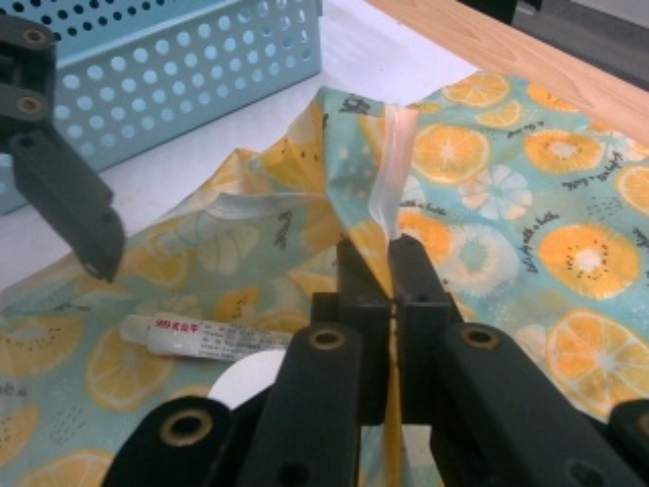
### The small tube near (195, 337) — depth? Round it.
22 centimetres

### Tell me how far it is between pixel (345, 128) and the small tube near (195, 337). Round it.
15 centimetres

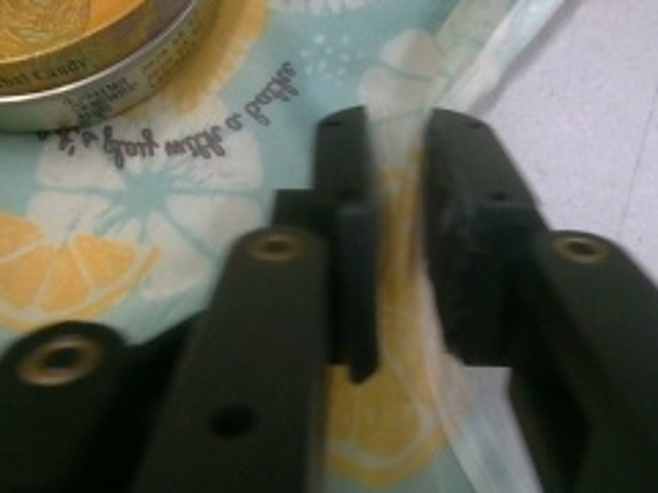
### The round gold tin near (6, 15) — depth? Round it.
9 centimetres

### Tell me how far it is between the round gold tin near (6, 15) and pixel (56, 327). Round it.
5 centimetres

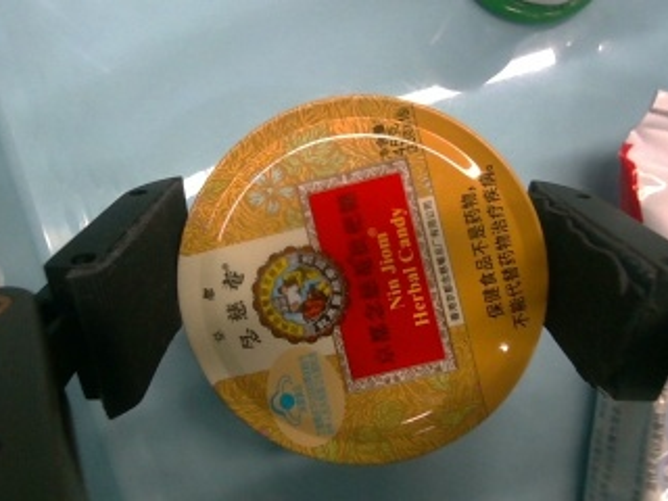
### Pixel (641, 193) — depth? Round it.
10 centimetres

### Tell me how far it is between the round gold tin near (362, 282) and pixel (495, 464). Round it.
7 centimetres

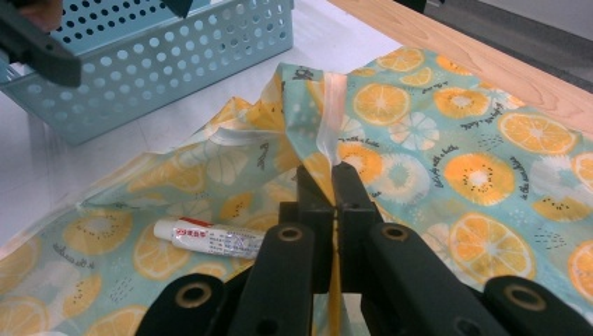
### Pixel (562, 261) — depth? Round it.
19 centimetres

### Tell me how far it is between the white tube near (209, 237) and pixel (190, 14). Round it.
20 centimetres

